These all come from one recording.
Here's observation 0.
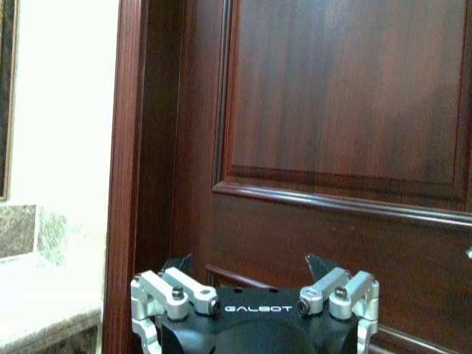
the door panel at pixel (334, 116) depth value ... 417 millimetres
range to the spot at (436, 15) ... 350 millimetres
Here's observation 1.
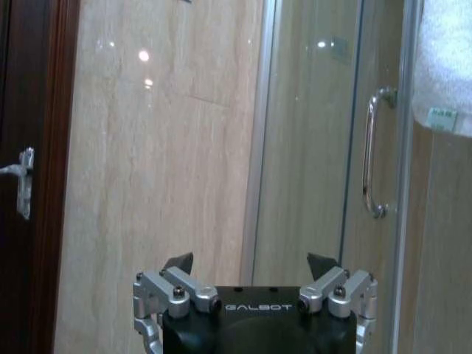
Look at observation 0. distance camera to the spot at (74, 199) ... 633 millimetres
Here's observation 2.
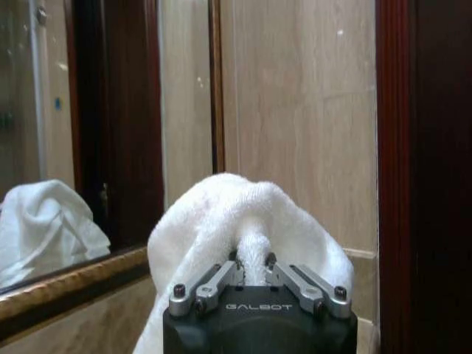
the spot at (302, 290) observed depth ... 130 millimetres
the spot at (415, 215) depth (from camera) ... 521 millimetres
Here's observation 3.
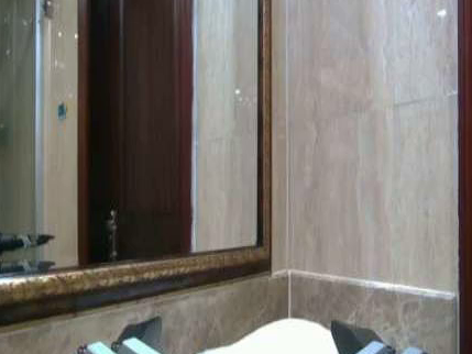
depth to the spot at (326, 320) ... 829 millimetres
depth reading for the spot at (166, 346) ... 617 millimetres
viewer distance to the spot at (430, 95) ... 741 millimetres
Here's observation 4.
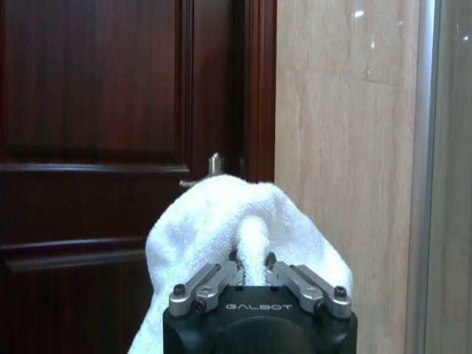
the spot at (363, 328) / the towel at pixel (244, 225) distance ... 731 millimetres
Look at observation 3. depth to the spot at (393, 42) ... 800 millimetres
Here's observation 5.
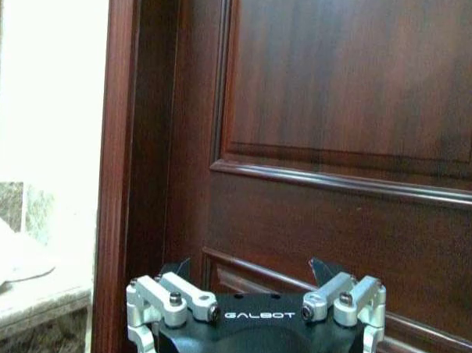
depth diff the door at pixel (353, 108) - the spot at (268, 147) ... -74 millimetres
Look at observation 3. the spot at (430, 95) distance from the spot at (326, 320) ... 425 millimetres
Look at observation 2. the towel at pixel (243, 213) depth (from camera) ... 213 millimetres
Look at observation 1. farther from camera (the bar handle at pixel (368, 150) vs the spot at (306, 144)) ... The spot at (306, 144)
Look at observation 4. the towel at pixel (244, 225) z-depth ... 200 millimetres
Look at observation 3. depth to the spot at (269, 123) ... 849 millimetres
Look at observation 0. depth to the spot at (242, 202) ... 503 millimetres
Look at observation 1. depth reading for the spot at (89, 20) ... 636 millimetres
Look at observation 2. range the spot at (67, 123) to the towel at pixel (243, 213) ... 1542 millimetres
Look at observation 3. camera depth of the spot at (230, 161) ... 1075 millimetres
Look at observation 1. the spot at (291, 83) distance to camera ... 740 millimetres
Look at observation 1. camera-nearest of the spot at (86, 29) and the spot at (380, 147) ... The spot at (380, 147)
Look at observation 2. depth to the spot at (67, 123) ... 1369 millimetres
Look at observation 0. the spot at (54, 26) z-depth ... 758 millimetres
